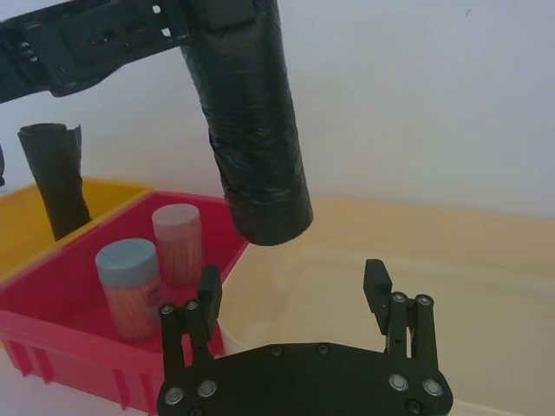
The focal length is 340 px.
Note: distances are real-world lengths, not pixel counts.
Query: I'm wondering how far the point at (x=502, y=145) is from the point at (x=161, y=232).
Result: about 36.3cm
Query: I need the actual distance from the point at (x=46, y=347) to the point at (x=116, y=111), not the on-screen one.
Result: about 34.3cm
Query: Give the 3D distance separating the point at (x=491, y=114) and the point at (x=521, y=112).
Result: about 2.7cm
